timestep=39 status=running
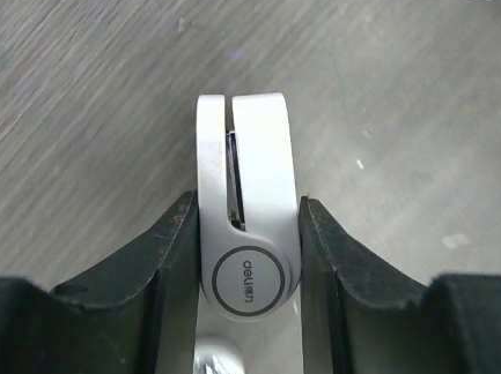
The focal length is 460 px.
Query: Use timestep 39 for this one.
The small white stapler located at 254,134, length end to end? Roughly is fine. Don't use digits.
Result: six centimetres
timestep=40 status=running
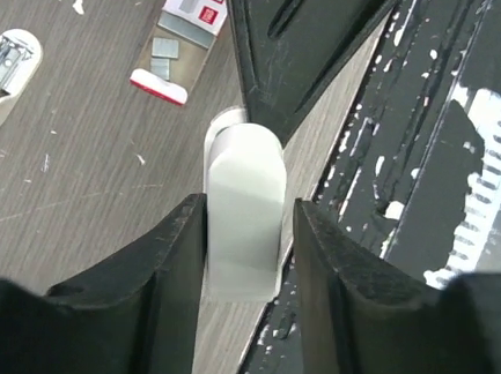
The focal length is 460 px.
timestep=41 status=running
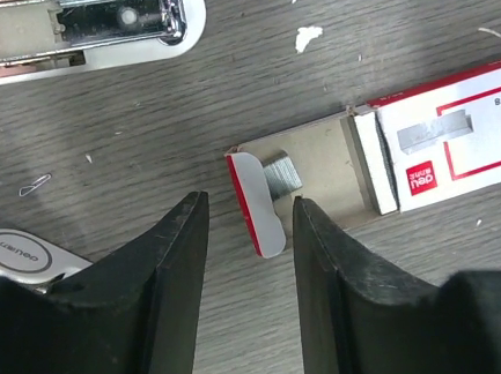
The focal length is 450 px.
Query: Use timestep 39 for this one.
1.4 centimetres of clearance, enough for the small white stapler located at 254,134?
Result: nope
